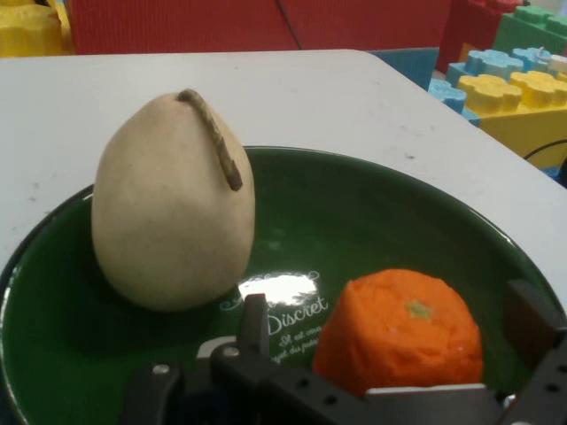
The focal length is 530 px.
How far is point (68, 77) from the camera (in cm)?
43.5
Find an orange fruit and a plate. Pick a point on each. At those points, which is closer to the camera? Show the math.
Orange fruit: pixel (401, 329), depth ≈ 17.3 cm
Plate: pixel (380, 221), depth ≈ 29.2 cm
Compare the depths: 17.3 < 29.2
Closer: orange fruit
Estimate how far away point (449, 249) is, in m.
0.269
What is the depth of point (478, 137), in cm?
42.4
